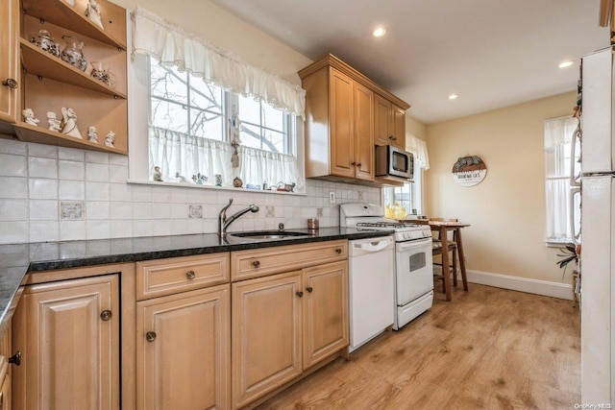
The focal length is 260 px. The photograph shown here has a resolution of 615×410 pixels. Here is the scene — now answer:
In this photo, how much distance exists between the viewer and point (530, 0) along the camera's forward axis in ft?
5.97

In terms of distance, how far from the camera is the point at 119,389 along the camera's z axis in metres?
0.95

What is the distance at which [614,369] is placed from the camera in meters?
1.05

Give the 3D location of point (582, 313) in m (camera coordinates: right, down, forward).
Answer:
(1.19, 0.47, 1.13)

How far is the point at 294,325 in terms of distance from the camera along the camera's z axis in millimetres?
1499

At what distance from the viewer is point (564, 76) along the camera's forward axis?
286cm

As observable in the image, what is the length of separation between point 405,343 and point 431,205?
288cm

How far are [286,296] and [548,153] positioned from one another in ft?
12.7

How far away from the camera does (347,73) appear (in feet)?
7.73

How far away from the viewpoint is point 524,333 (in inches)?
88.7

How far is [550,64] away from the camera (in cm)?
265

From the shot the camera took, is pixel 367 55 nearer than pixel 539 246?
Yes

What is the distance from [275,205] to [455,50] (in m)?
2.18

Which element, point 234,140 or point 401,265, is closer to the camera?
point 234,140

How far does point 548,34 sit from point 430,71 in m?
0.92

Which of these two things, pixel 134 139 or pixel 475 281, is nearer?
pixel 134 139

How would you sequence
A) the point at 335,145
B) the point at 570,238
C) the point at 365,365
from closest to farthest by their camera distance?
the point at 365,365, the point at 335,145, the point at 570,238

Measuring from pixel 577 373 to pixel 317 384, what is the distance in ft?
5.47

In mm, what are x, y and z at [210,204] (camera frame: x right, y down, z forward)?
(-659, -7, 1783)

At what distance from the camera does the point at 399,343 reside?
2.10m

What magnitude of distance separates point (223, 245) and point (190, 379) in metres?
0.57

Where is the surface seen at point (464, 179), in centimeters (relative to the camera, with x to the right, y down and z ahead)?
(241, -40, 401)

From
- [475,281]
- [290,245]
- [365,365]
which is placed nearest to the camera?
[290,245]
